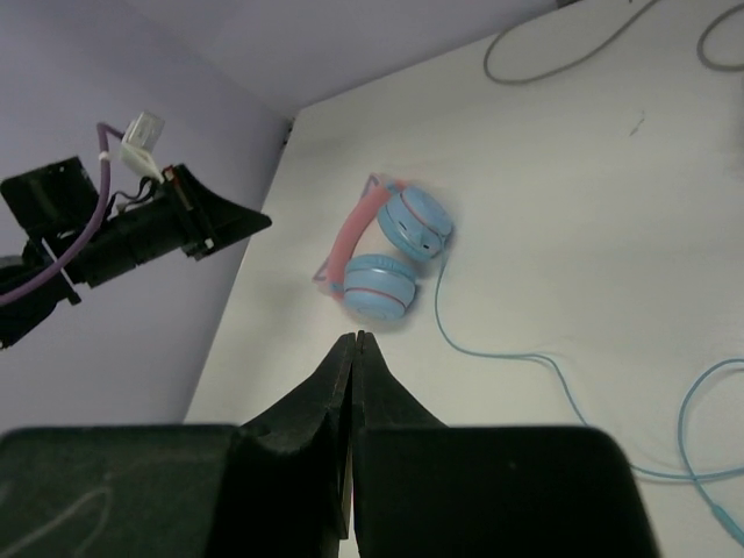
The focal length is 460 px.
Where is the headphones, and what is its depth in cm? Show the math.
Position in the image: (373, 284)
Endpoints: (350, 309), (420, 189)
Size in pixels = sqrt((420 - 350)^2 + (309 - 189)^2) = 139 px
Physical size: about 14.7 cm
Depth = focal length * physical size / size in pixels = 460 * 14.7 / 139 = 48.6 cm
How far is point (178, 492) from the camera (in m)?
0.03
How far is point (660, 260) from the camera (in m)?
0.36
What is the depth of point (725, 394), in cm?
29.9
